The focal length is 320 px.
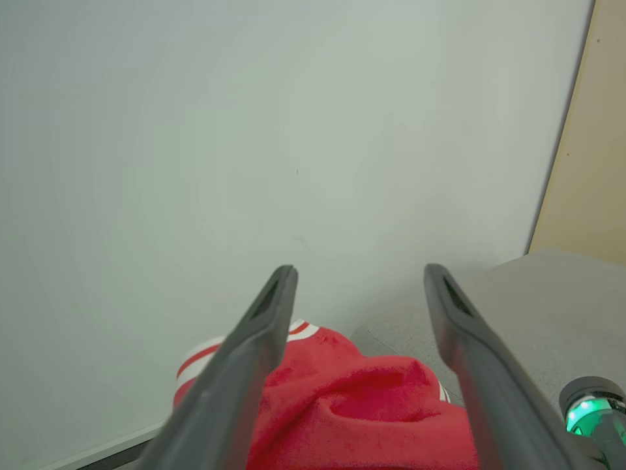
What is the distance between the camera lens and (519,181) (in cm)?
132.4

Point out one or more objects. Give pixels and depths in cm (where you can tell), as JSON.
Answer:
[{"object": "red cloth", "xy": [358, 404]}, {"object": "sofa", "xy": [554, 294], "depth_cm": 69.5}]

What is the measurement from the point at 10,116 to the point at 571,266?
4.147 feet

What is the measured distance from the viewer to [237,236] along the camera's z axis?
2.243ft

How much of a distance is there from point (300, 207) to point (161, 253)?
0.298 m

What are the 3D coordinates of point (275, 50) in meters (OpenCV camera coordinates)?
(-0.069, -0.352, 0.626)

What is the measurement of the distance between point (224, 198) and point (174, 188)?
9.0cm

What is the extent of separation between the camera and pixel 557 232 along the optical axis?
4.074ft

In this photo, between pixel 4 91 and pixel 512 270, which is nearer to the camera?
pixel 4 91

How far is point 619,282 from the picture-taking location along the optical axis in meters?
0.726

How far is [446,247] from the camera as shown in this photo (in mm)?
1127

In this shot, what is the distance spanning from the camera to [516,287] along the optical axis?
742 millimetres

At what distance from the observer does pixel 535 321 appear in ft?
1.950

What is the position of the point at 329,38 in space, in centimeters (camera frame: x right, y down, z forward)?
(3.6, -41.2, 67.6)

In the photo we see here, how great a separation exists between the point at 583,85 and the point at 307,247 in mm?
1270

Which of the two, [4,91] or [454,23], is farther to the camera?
[454,23]

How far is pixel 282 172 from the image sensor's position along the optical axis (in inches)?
27.57
